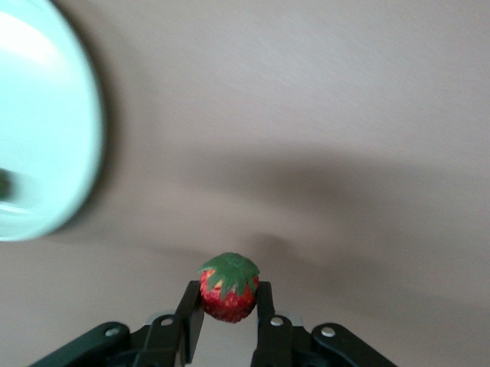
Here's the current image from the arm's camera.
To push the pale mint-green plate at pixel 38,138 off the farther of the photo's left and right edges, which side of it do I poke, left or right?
left
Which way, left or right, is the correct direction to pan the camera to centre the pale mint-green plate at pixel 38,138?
left
